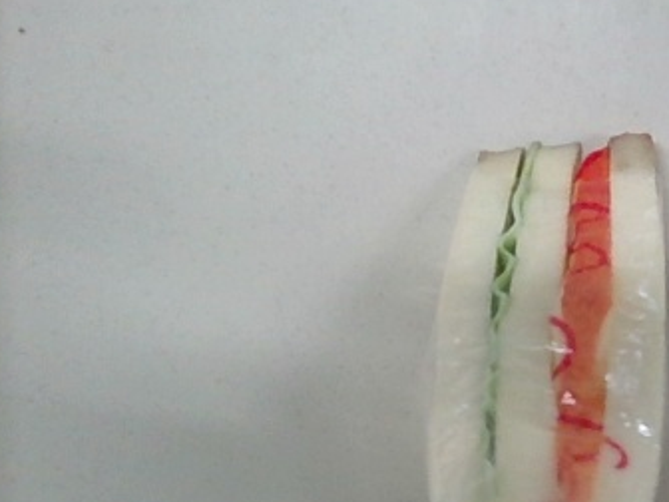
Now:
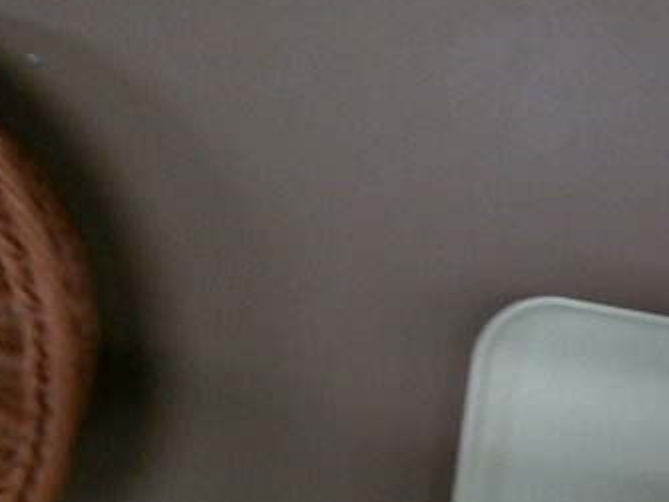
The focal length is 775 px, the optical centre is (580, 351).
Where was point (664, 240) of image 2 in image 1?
out of view
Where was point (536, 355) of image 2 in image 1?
out of view
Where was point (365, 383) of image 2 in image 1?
out of view
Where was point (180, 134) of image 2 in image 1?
out of view
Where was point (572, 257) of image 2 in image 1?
out of view
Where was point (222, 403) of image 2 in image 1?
out of view
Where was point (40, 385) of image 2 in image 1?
out of view
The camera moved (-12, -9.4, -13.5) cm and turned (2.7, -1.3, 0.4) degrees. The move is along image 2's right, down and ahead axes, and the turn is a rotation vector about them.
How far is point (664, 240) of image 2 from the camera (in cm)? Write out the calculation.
In image 1: out of view, so can't triangulate
Depth by eye ≈ 32.6 cm
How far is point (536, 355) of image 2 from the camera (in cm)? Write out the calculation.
In image 1: out of view, so can't triangulate
Depth by eye ≈ 33.9 cm
